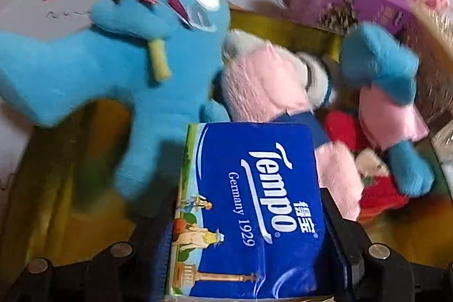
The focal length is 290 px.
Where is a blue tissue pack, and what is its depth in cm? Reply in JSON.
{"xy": [250, 236], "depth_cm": 8.7}
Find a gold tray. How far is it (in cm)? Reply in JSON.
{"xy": [66, 213], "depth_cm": 15.5}
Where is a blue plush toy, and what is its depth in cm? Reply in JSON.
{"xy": [46, 81], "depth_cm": 12.2}
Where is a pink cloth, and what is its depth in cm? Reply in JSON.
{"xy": [387, 124], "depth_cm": 21.6}
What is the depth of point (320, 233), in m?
0.09
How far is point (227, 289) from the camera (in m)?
0.08
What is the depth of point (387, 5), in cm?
27.6
